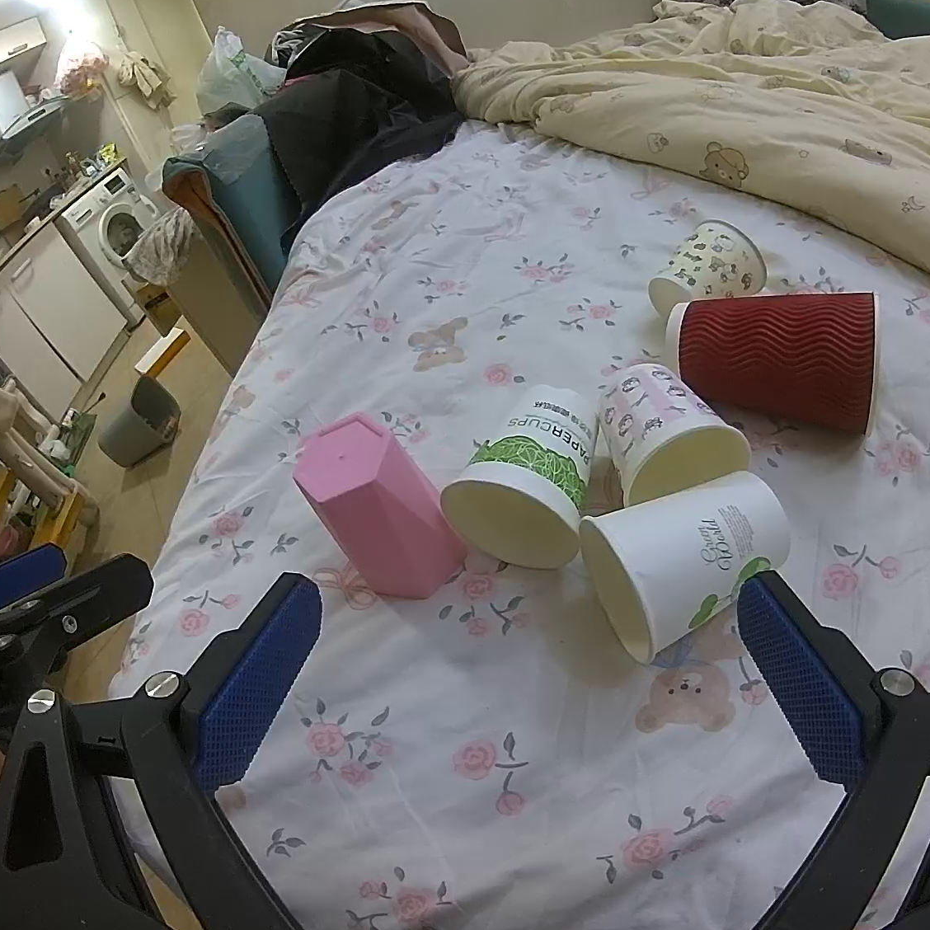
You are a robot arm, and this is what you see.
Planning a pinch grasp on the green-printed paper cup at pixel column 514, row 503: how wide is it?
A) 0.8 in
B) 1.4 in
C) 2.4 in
C)
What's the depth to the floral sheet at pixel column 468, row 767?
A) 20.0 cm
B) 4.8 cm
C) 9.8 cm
A)
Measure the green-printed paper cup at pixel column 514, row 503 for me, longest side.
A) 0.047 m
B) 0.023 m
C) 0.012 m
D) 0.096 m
D)
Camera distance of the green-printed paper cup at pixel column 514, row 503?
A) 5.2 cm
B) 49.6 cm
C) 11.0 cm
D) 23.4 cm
D)
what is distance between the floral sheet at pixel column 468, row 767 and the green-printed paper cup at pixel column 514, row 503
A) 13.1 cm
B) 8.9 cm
A)
